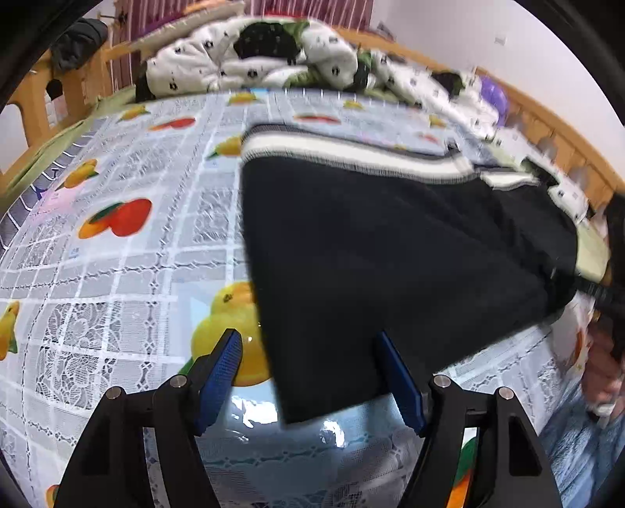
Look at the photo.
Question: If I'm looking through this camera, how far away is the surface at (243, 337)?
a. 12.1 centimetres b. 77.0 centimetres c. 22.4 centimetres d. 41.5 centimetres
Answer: a.

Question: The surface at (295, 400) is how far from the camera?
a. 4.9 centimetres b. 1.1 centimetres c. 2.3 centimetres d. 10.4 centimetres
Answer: d.

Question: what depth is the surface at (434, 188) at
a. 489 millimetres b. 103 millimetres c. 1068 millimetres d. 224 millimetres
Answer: d.

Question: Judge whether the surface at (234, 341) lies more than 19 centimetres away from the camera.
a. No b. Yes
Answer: a.

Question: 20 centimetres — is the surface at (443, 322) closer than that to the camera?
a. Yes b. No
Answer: a.

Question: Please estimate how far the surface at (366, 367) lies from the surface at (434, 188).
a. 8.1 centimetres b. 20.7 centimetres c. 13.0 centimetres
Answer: b.

